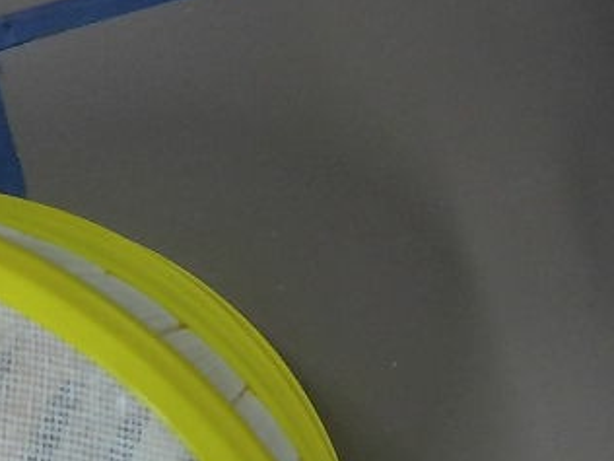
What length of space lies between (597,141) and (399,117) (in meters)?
0.061

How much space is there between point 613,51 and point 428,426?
0.127 meters

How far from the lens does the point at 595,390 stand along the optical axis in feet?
0.854

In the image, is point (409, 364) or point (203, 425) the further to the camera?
point (409, 364)

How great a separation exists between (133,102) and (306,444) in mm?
138

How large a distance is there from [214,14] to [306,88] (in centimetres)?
3.5

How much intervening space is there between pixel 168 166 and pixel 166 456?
0.348ft

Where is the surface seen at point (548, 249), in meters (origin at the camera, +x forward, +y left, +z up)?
(0.265, -0.073, -0.006)

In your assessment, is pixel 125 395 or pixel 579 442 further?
pixel 579 442

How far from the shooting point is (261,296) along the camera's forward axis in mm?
266

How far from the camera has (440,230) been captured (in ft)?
0.874

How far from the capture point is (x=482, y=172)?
0.268 m

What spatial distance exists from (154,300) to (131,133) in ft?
0.393

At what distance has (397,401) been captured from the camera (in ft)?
0.858

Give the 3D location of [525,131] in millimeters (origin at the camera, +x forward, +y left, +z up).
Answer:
(269, -66, 30)

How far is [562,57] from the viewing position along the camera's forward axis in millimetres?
271

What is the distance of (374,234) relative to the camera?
0.875 feet

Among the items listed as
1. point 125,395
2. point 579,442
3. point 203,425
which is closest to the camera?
point 203,425

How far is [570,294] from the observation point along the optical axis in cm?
26.3

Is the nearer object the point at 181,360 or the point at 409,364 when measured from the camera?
the point at 181,360

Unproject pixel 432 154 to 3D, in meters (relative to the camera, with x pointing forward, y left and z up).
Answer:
(0.269, -0.038, 0.023)

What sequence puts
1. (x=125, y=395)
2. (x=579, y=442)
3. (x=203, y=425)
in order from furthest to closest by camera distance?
(x=579, y=442) → (x=125, y=395) → (x=203, y=425)

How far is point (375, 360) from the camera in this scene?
26.3cm
